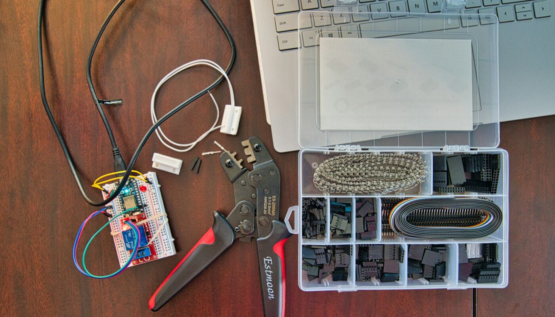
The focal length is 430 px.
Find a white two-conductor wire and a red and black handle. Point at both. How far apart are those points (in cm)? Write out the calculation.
White two-conductor wire: pixel (212, 128), depth ≈ 42.2 cm
Red and black handle: pixel (195, 261), depth ≈ 41.4 cm
Offset across the image ≈ 13.1 cm
Depth offset = 42.2 - 41.4 = 0.8 cm
Total distance = √(offset across the image² + depth offset²) = √(13.1² + 0.8²) = 13.1 cm
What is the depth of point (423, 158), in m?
0.397
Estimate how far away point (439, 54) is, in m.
0.390
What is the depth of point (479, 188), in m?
0.407
